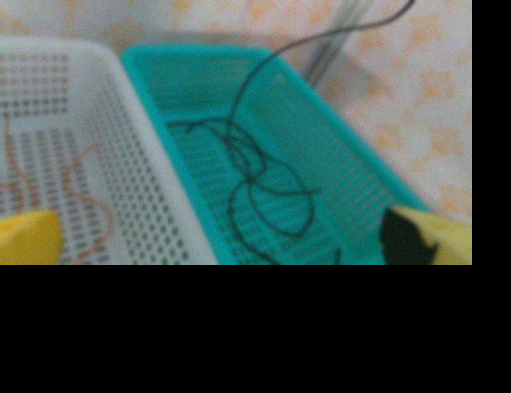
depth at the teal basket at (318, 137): 18 inches
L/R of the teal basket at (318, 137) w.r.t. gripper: Right
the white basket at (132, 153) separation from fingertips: 10 inches
